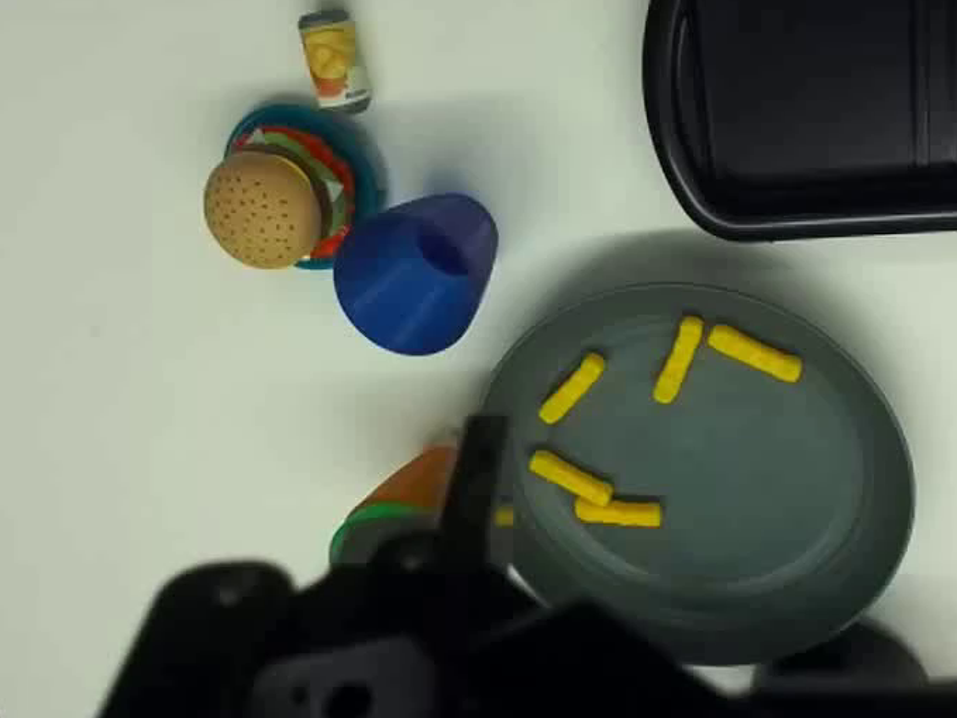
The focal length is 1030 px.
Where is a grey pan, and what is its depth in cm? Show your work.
Pixel: (750, 470)
Edge pixels: (494, 378), (900, 561)
Span in pixels = sqrt((900 - 494)**2 + (561 - 378)**2) = 445 px
Physical span ~ 25.0 cm
Distance = focal length * physical span / span in pixels = 1030 * 25.0 / 445 = 57.9 cm
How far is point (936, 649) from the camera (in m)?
0.63
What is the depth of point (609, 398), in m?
0.60
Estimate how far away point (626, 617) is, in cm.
64.5
